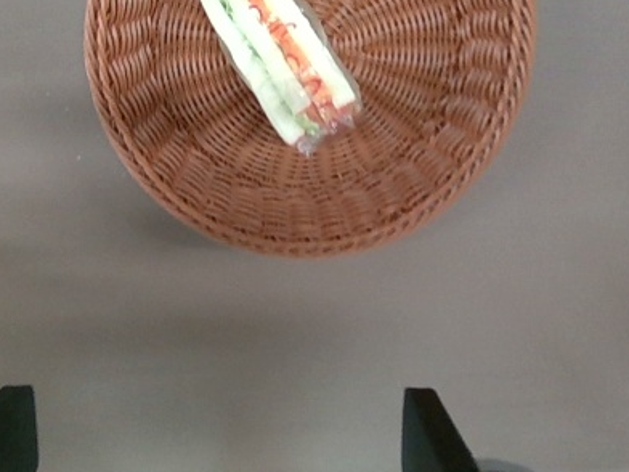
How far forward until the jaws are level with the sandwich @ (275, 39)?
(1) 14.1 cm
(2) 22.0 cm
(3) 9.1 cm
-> 2
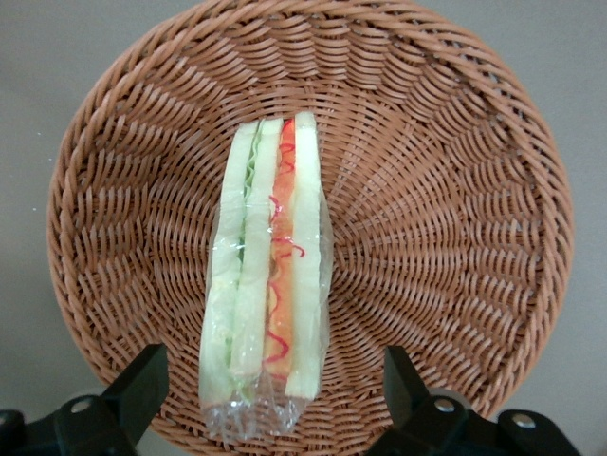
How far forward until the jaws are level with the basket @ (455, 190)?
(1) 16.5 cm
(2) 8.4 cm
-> 2
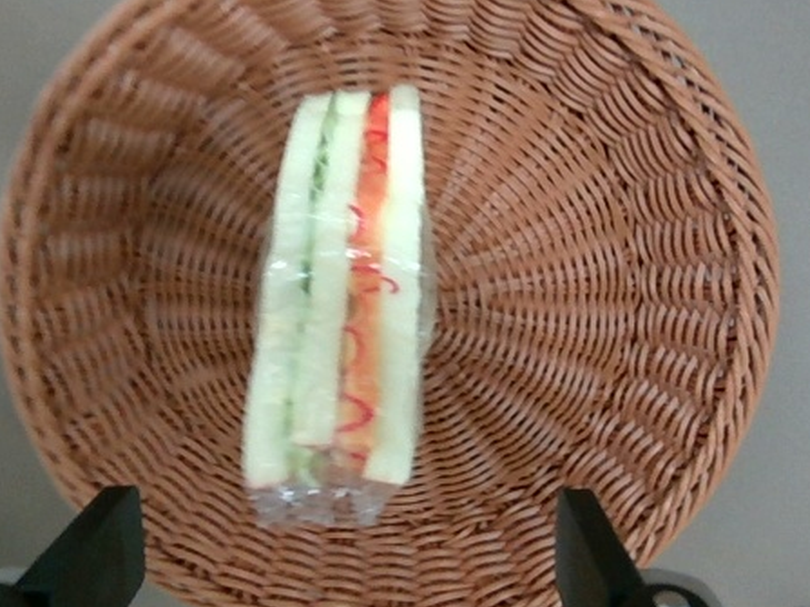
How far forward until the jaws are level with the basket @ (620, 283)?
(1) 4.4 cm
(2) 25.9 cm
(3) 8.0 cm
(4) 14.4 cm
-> 4
